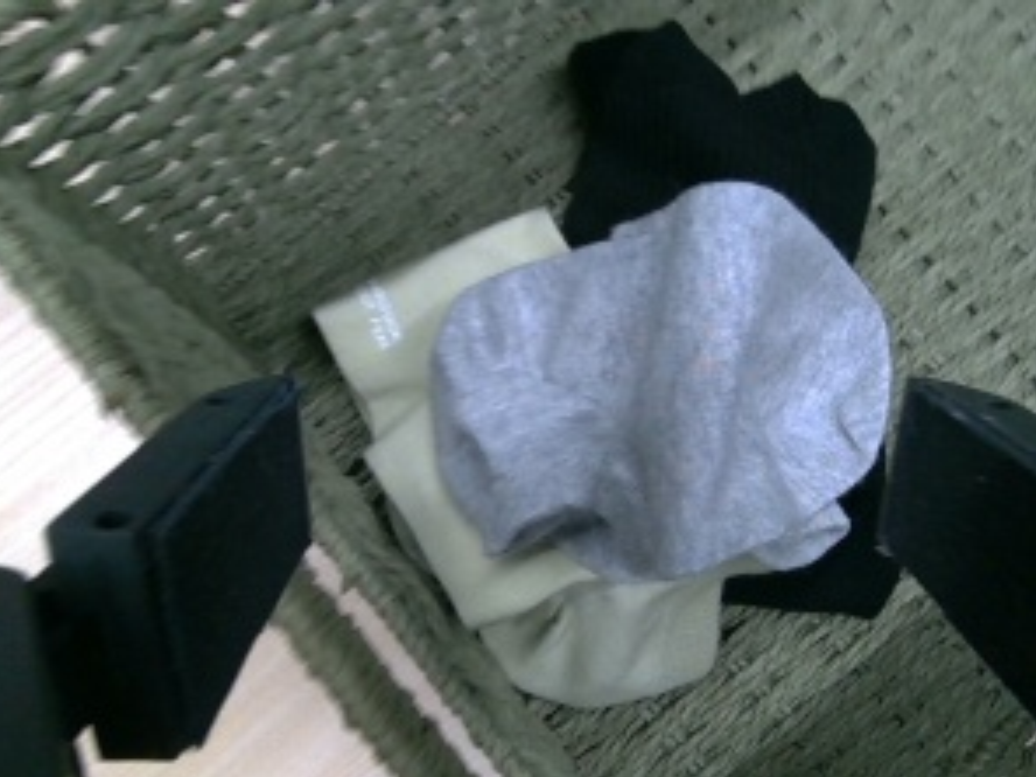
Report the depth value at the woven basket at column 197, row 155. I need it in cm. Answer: about 18.5 cm
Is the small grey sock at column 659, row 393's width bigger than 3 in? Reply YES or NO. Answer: YES
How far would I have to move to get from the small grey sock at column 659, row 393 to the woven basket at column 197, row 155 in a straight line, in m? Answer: about 0.126 m
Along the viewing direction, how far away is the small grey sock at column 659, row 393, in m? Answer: about 0.170 m
